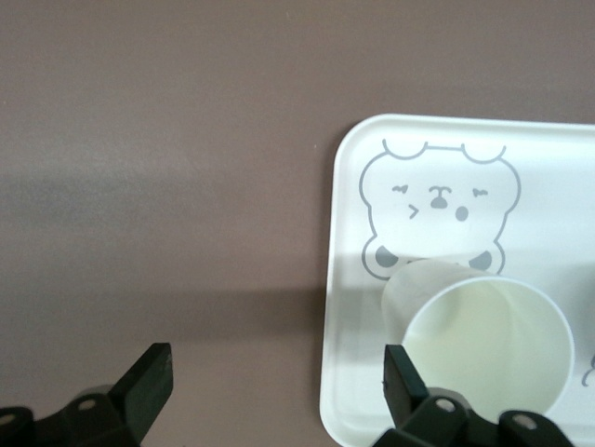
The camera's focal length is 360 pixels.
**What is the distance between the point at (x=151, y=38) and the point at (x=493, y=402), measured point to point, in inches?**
roughly 11.3 in

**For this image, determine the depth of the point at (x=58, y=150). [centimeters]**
roughly 23.1 cm

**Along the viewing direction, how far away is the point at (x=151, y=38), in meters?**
roughly 0.222 m

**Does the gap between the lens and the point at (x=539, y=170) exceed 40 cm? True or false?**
false

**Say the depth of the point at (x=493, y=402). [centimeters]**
roughly 18.8 cm

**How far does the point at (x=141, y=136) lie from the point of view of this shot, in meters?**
roughly 0.230 m

